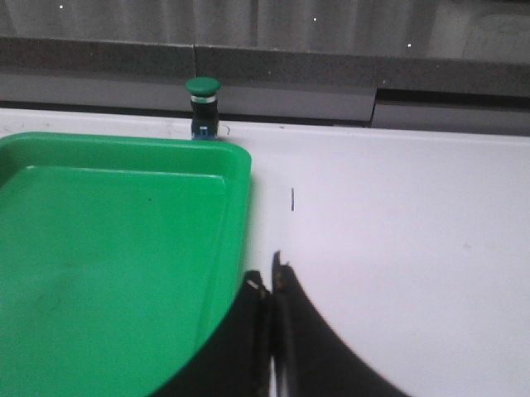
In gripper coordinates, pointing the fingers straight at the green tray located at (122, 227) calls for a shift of 0.125m left and 0.084m down.
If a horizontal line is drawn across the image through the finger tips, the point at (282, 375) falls below it.
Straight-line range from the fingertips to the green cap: 0.352m.
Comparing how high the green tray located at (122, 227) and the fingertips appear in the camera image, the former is higher.
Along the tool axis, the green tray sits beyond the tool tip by 0.219m.
